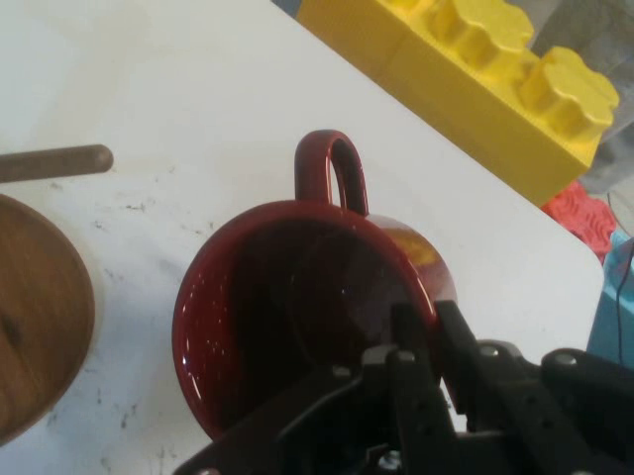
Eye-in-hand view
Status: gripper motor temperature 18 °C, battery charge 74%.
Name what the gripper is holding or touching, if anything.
The rim of a dark red mug
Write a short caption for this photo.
Dark red mug on a white table
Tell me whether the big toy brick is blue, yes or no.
No, the big toy brick is yellow.
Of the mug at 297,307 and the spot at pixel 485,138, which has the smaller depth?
The mug at 297,307.
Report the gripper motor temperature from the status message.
The gripper motor temperature is 18 °C.
